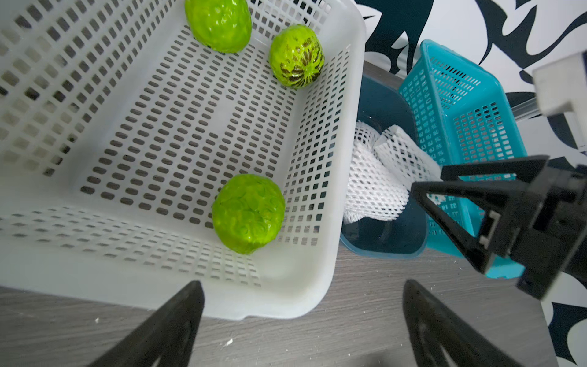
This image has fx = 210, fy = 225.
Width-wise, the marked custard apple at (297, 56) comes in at 71 millimetres.
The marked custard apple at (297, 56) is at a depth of 259 millimetres.
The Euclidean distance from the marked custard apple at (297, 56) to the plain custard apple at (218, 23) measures 96 millimetres.
